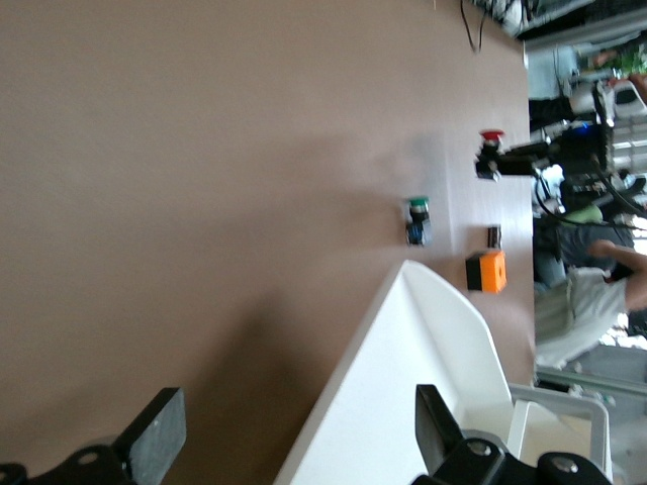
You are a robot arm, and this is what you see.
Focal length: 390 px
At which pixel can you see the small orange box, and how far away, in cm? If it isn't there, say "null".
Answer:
(486, 272), 88.1 cm
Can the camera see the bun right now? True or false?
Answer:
false
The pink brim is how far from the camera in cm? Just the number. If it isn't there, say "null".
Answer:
null
